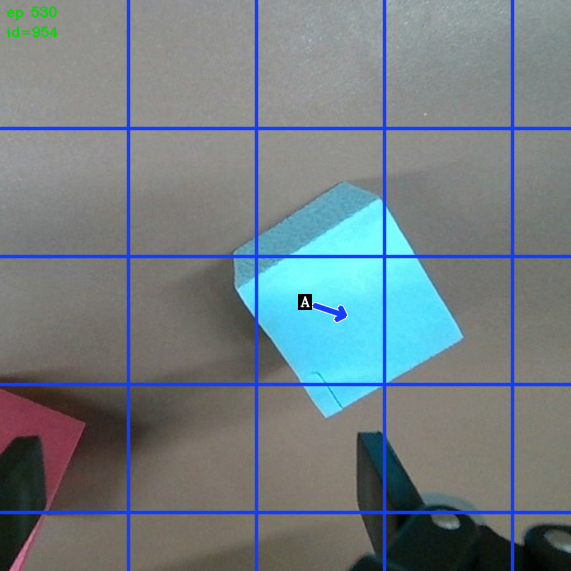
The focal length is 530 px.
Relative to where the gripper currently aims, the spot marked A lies 2 inches right and 1 inch up.
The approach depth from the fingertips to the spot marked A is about 1 inch.
